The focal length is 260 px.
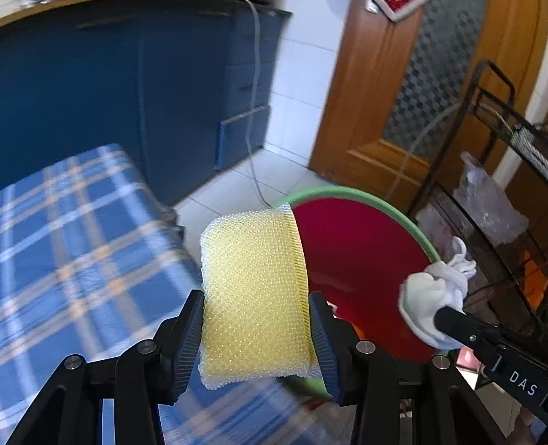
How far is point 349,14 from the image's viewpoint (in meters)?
0.778

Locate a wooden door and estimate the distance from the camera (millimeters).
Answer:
[392,88], 896 millimeters

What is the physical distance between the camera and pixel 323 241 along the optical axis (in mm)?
368

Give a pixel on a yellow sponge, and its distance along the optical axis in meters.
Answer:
(254, 291), 0.115 meters

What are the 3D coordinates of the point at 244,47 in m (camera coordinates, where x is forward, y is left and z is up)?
(0.837, 0.104, 0.679)

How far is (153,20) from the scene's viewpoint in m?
0.462

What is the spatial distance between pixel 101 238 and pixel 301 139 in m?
1.240

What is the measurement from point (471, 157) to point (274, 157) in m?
1.053

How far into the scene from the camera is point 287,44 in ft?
3.357

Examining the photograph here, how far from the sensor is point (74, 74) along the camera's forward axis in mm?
373

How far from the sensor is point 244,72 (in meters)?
0.936

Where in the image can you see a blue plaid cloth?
(33,257)

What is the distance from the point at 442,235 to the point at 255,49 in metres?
0.960

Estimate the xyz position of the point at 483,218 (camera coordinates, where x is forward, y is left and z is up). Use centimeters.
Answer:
(36.0, -38.2, 1.1)

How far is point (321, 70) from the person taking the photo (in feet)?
3.408

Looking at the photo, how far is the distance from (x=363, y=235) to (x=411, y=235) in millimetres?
71

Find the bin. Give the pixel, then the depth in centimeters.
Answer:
(357, 253), 37.7 centimeters

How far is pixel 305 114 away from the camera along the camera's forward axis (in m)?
1.215

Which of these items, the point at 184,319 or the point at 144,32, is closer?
the point at 184,319

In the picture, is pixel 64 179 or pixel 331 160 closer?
pixel 64 179

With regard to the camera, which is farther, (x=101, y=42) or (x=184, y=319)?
(x=101, y=42)
